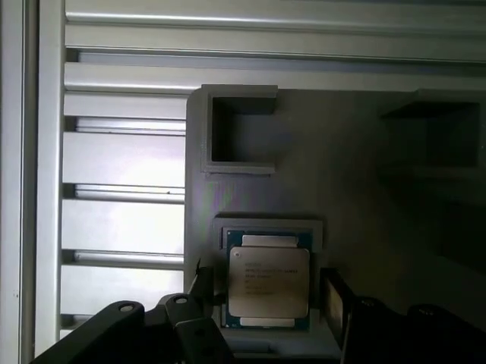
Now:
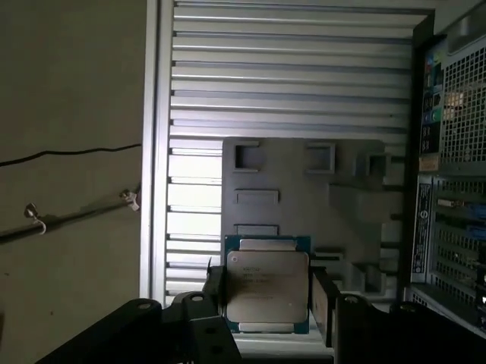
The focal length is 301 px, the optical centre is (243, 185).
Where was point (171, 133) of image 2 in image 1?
[70, 81]
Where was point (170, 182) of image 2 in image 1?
[70, 196]
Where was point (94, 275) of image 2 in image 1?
hidden
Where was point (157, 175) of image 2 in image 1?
[41, 180]
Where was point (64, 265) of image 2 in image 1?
hidden
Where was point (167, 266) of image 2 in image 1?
out of view
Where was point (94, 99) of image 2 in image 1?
hidden
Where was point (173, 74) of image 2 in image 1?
out of view
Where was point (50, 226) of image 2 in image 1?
out of view
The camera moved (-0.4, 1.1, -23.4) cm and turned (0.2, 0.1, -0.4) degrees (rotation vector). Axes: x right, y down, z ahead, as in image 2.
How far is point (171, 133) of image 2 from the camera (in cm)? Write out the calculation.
Match in image 1: (70, 81)
Lens distortion: small
Without the rotation = (70, 81) rotated by (-0.2, -0.1, 0.4) degrees = (70, 81)
Shift in x = 70 - 171 = -101 px
Pixels from centre = 70 - 243 = -173 px
Depth = (focal length × move right - pixels from centre × move ahead) / shift = (301 × (-0.4) - (-173) × (-23.4)) / (-101) = (-120.4 - 4048.2) / (-101) = -4168.6 / (-101) = 41.3 cm
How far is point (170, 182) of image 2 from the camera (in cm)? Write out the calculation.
Match in image 1: (70, 196)
Lens distortion: small
Without the rotation = (70, 196) rotated by (-0.2, -0.1, 0.4) degrees = (69, 196)
Shift in x = 69 - 170 = -101 px
Pixels from centre = 69 - 243 = -174 px
Depth = (focal length × move right - pixels from centre × move ahead) / shift = (301 × (-0.4) - (-174) × (-23.4)) / (-101) = (-120.4 - 4071.6) / (-101) = -4192 / (-101) = 41.5 cm
